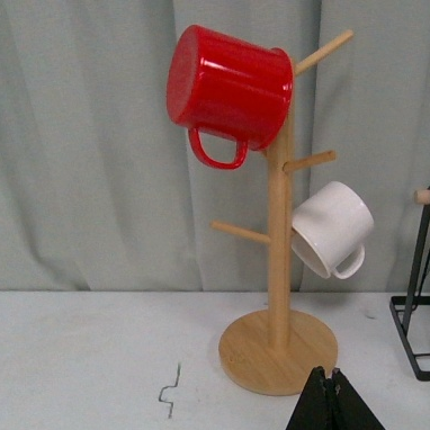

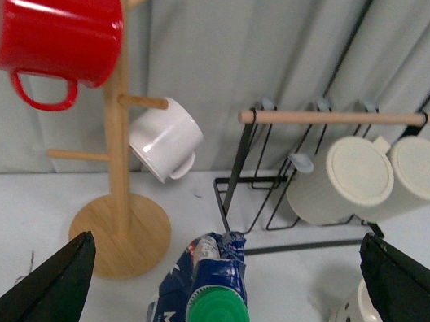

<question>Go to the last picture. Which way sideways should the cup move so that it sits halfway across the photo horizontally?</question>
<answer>Right</answer>
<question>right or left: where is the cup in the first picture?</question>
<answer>Right</answer>
